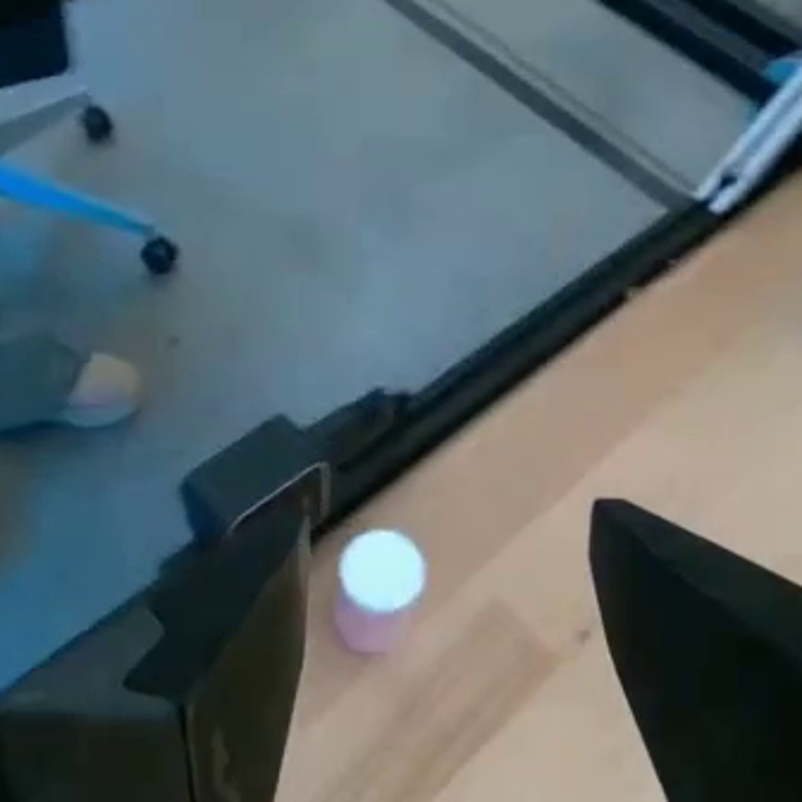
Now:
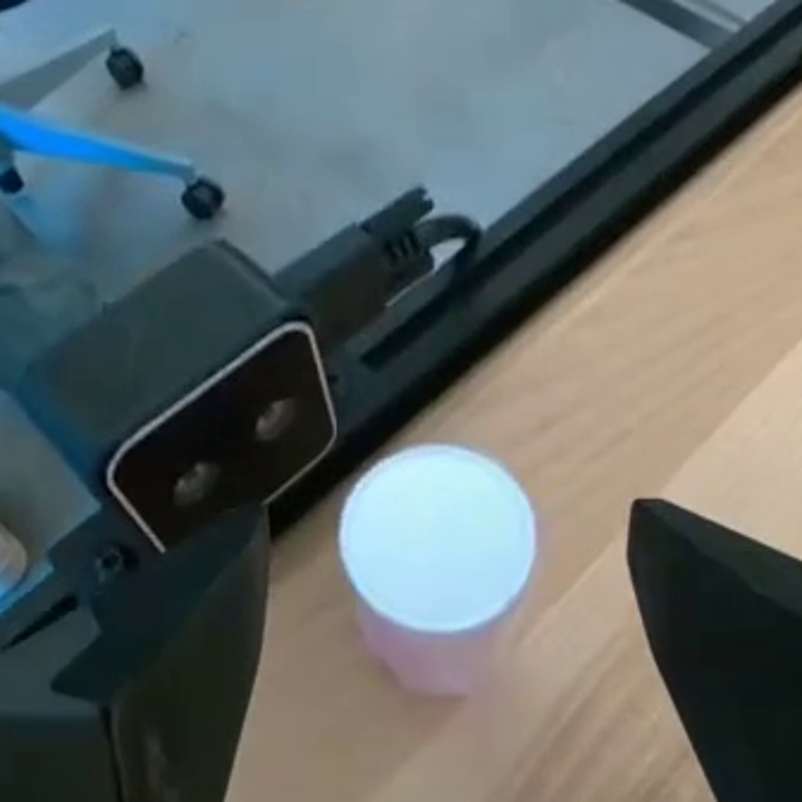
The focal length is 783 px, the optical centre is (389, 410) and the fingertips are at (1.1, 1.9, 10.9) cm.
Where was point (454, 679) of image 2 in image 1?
[376, 640]
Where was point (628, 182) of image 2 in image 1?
[511, 362]
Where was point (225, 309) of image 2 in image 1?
[285, 456]
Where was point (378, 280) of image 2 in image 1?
[359, 434]
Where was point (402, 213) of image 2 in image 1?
[374, 401]
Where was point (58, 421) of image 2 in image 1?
[202, 505]
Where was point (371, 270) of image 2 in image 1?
[357, 431]
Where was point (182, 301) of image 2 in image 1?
[266, 456]
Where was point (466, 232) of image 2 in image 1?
[406, 397]
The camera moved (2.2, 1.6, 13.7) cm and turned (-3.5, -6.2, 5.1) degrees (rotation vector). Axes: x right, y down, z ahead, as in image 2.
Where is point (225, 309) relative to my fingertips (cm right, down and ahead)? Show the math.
Same point in image 1: (285, 456)
Lens distortion: small
Without the rotation = (285, 456) rotated by (3.5, 6.2, -5.1) degrees = (373, 413)
Parallax in x = 373 - 225 = 148 px
Pixels from centre = 373 - 389 = -16 px
Depth = (focal length × move right - pixels from centre × move ahead) / parallax = (783 × 2.2 - (-16) × 13.7) / 148 = (1722.6 - (-219.2)) / 148 = 1941.8 / 148 = 13.1 cm
Right of the camera = (x - centre x) × depth / focal length = (225 - 389) × 13.1 / 783 = -2.7 cm
Down from the camera = (y - centre y) × depth / focal length = (309 - 410) × 13.1 / 783 = -1.7 cm
Offset = (right, down, depth) - fingertips = (-2.7, -1.7, 13.1) - (1.1, 1.9, 10.9) = (-3.8, -3.6, 2.2) cm
Between the fingers? no
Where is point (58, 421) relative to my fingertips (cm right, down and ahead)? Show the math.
Same point in image 1: (202, 505)
Lens distortion: small
Without the rotation = (202, 505) rotated by (3.5, 6.2, -5.1) degrees = (297, 468)
Parallax in x = 297 - 58 = 239 px
Pixels from centre = 297 - 389 = -92 px
Depth = (focal length × move right - pixels from centre × move ahead) / parallax = (783 × 2.2 - (-92) × 13.7) / 239 = (1722.6 - (-1260.4)) / 239 = 2983 / 239 = 12.5 cm
Right of the camera = (x - centre x) × depth / focal length = (58 - 389) × 12.5 / 783 = -5.3 cm
Down from the camera = (y - centre y) × depth / focal length = (421 - 410) × 12.5 / 783 = 0.2 cm
Offset = (right, down, depth) - fingertips = (-5.3, 0.2, 12.5) - (1.1, 1.9, 10.9) = (-6.4, -1.7, 1.6) cm
Between the fingers? no
